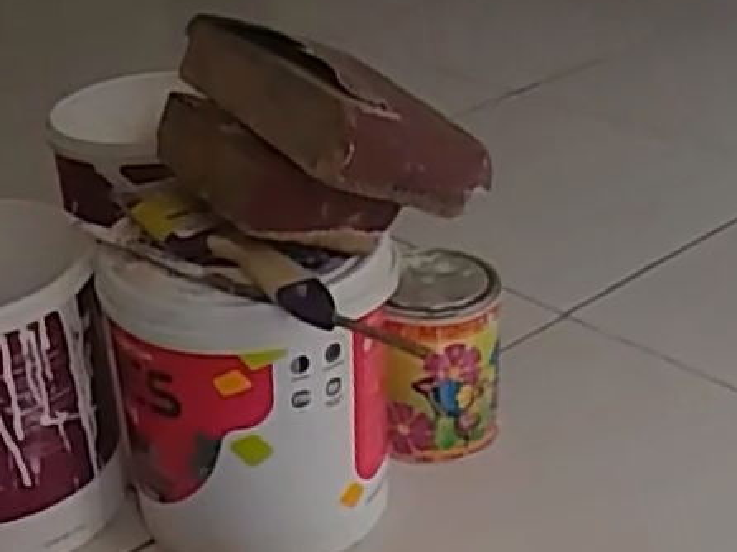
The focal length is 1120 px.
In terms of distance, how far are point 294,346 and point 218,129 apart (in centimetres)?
13.0

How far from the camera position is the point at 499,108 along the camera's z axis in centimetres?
145.3

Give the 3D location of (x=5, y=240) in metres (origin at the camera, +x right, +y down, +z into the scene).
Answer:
(-0.236, -0.024, 0.709)

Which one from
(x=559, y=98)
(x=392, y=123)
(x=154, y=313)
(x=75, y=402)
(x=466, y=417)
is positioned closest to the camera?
(x=392, y=123)

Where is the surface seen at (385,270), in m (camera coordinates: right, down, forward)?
(0.010, -0.003, 0.671)

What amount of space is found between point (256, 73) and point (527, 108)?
847 mm

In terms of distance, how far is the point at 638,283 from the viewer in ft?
3.394

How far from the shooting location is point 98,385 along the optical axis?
71.5 centimetres

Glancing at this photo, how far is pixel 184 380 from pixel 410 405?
0.197 meters

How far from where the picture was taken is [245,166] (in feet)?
1.983

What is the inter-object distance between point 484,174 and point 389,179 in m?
0.056

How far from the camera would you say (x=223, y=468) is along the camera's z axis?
0.661 metres

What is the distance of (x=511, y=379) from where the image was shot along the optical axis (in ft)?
3.050

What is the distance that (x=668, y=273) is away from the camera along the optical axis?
41.69 inches

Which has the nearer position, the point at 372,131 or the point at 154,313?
the point at 372,131

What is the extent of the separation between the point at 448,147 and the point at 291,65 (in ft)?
0.352

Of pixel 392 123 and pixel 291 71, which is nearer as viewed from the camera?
pixel 392 123

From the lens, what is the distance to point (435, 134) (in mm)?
581

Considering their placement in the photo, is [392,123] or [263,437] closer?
[392,123]

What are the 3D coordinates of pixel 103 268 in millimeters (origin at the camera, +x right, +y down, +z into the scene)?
(-160, -5, 662)

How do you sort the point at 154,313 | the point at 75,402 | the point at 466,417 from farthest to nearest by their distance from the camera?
the point at 466,417 > the point at 75,402 > the point at 154,313

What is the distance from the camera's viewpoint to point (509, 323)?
0.953 m

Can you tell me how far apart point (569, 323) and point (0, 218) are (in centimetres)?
49.3
